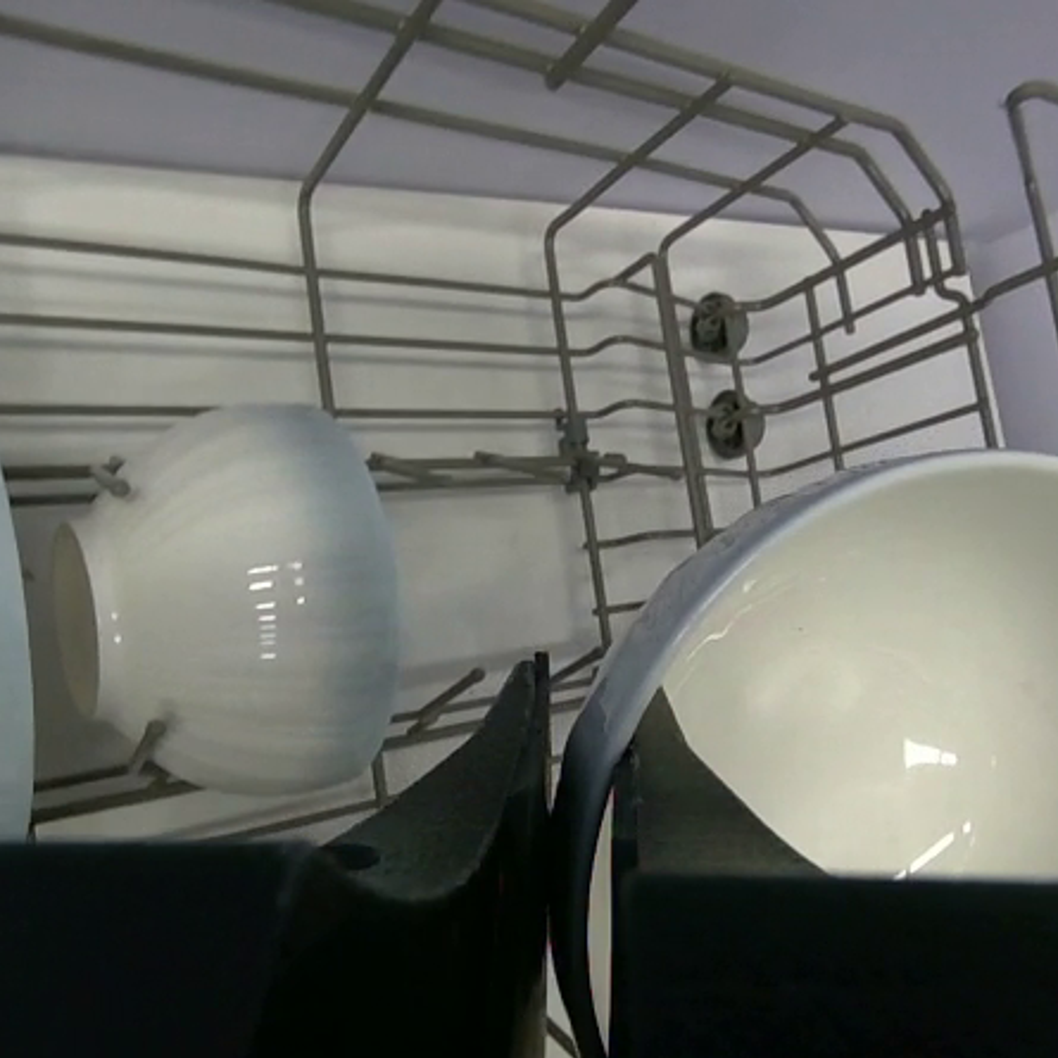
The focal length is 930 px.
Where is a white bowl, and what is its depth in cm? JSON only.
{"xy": [227, 595], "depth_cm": 22.6}
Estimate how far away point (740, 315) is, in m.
0.478
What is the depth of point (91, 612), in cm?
22.4
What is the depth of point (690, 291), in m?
0.483
